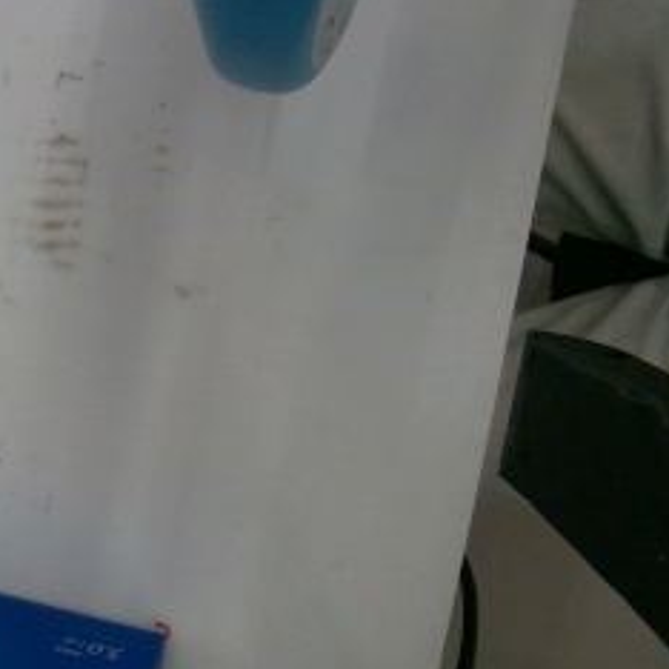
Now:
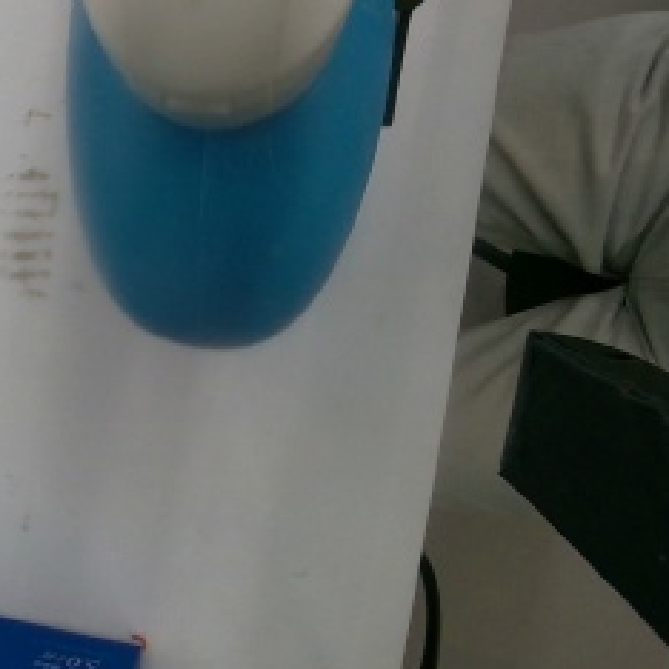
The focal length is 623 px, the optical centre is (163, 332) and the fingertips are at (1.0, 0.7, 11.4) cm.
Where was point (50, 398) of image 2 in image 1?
[75, 375]
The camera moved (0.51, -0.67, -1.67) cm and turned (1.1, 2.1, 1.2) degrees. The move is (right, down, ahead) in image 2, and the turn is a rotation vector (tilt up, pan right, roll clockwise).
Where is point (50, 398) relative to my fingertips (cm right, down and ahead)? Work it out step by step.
Same point in image 1: (75, 375)
Lens distortion: small
Without the rotation = (75, 375) rotated by (-1.1, -2.1, -1.2) degrees = (52, 389)
Parallax in y = 389 - 398 = -9 px, too small to triangulate
Estimated depth ~ 35.5 cm
Right of the camera = (x - centre x) * depth / focal length = (50 - 163) * 35.5 / 623 = -6.4 cm
Down from the camera = (y - centre y) * depth / focal length = (398 - 332) * 35.5 / 623 = 3.8 cm
Offset = (right, down, depth) - fingertips = (-6.4, 3.8, 35.5) - (1.0, 0.7, 11.4) = (-7.4, 3.1, 24.1) cm
Would closing now pinch that exact spot? no
